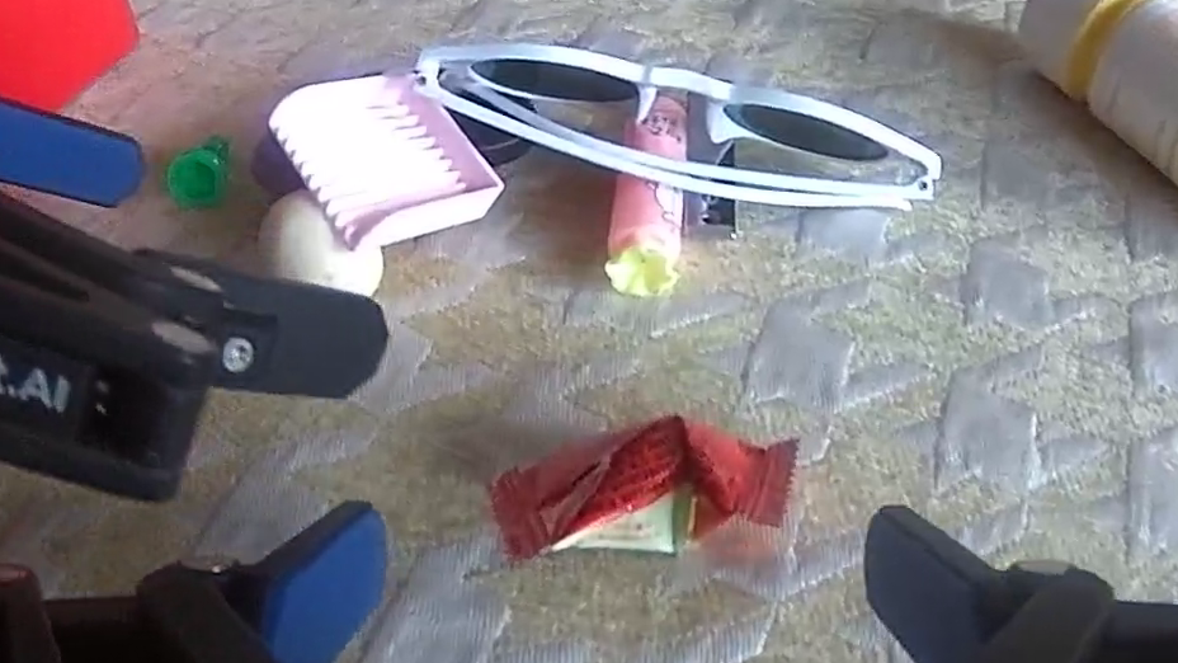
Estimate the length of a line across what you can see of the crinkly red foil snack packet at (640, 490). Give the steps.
Real span ≈ 5.5 cm
Edge pixels: (499, 525), (794, 454)
Apparent span = sqrt((794 - 499)^2 + (525 - 454)^2) = 303 px
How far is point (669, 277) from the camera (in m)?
0.21
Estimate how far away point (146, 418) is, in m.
0.10
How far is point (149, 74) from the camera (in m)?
0.29
